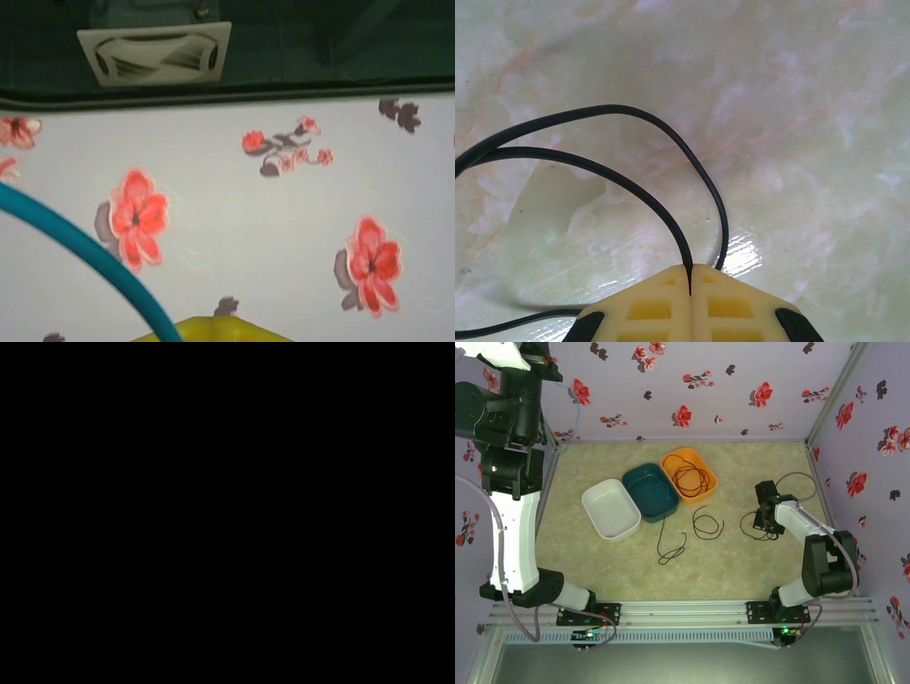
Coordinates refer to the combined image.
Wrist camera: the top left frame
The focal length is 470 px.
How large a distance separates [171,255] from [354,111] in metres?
0.301

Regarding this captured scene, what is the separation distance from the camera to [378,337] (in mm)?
575

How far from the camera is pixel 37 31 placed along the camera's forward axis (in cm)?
366.6

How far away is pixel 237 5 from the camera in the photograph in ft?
12.960

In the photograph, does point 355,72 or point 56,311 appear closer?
point 56,311

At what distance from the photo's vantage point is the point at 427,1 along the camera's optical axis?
13.459 feet

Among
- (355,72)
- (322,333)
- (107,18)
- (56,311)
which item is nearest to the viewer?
(56,311)

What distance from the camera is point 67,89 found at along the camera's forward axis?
3.730 m

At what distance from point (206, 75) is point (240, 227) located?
118.24 inches

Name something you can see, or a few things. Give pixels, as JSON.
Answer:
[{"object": "blue cable", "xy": [65, 225]}]

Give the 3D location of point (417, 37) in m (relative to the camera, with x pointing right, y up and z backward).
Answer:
(1.709, 1.201, -4.269)

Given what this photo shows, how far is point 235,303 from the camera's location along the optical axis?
1.840 feet

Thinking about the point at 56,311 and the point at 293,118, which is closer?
the point at 56,311

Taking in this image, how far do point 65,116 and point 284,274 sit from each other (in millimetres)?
331

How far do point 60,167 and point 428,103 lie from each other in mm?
486

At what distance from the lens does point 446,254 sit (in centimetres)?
60.5

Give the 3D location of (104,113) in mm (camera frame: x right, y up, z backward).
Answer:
(-154, 73, -580)

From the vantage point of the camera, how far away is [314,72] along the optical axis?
4.160m
